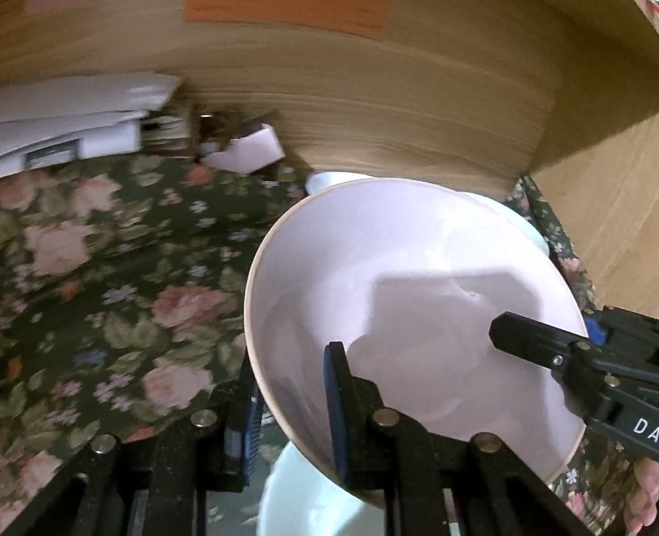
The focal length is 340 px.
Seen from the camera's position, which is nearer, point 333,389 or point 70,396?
point 333,389

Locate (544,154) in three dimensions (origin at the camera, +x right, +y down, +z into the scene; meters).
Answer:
(0.351, -0.179, 0.437)

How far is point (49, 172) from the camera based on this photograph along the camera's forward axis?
165 mm

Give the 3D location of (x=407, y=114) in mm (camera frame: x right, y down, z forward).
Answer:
(98, -186, 372)

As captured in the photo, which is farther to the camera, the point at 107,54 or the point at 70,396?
the point at 107,54

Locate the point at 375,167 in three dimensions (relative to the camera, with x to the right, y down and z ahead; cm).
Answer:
(6.1, -12.9, 41.8)

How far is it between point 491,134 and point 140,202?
17.74 inches

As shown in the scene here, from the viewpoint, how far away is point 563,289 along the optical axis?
142mm

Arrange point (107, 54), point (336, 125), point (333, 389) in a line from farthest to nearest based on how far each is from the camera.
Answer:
point (336, 125) > point (107, 54) > point (333, 389)

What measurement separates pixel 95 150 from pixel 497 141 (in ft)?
1.612

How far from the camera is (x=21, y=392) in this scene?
15.2 cm

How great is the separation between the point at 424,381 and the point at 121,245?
234mm

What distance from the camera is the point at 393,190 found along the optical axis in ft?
0.540

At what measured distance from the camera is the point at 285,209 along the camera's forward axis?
12.46 inches

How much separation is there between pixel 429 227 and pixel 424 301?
3.9cm

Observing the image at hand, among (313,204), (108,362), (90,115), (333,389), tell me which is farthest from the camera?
(108,362)

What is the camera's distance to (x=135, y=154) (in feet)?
0.660

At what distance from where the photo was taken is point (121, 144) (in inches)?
6.76

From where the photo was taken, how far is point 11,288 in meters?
0.185

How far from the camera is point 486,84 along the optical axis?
359mm

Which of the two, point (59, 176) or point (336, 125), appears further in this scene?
point (336, 125)

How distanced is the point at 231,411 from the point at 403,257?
4.89 inches

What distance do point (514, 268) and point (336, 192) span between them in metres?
0.105
